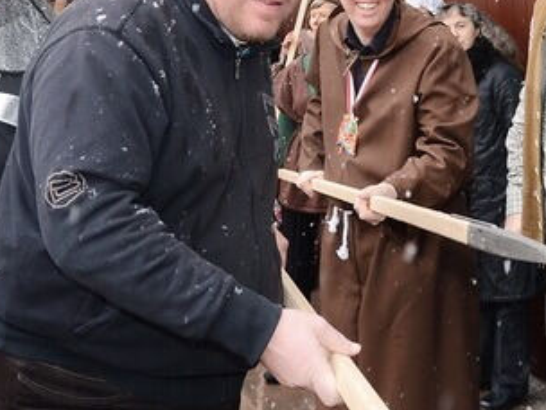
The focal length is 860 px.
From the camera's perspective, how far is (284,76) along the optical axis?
15.2ft

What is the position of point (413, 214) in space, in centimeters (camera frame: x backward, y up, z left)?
(-244, -2, -39)

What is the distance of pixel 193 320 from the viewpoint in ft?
4.73

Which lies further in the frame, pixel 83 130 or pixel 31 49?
pixel 31 49

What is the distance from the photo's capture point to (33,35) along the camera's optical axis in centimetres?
258

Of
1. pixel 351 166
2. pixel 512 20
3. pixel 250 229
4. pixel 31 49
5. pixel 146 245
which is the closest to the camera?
pixel 146 245

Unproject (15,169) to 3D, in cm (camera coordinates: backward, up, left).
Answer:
(-170, 7, 50)

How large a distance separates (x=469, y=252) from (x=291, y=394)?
81.7 inches

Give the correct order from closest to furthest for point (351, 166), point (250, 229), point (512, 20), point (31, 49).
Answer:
point (250, 229), point (31, 49), point (351, 166), point (512, 20)

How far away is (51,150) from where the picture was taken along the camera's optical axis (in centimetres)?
147

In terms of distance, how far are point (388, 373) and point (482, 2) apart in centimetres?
285

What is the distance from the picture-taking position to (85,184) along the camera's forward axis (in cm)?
144

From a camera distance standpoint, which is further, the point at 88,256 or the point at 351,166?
the point at 351,166

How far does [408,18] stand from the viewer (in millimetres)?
3024

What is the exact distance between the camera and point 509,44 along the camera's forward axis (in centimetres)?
435

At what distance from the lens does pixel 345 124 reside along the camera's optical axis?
3.11 metres

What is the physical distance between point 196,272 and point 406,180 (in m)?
1.50

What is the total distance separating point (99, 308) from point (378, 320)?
1.58 m

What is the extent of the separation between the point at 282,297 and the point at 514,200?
38.9 inches

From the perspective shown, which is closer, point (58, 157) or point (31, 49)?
point (58, 157)

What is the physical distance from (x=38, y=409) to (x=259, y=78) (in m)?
0.77

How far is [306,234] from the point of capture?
5291 mm

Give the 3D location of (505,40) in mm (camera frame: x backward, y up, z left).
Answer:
(-4348, 843, -1190)
